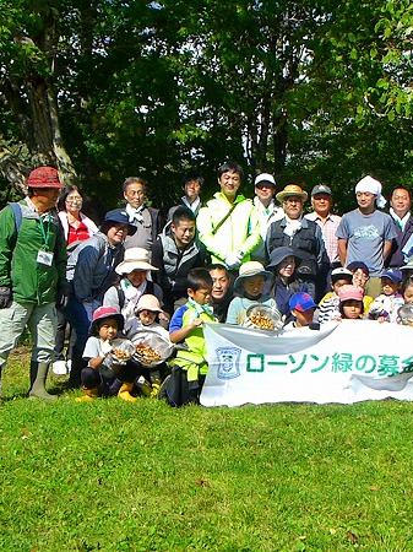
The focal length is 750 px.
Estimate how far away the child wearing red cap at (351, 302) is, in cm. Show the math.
Endpoints: (351, 284), (351, 319)
Physical span ≈ 33.3 cm
Span in pixels = 319 - 284 = 35 px
Distance = focal length × physical span / span in pixels = 750 × 33.3 / 35 = 713.6 cm
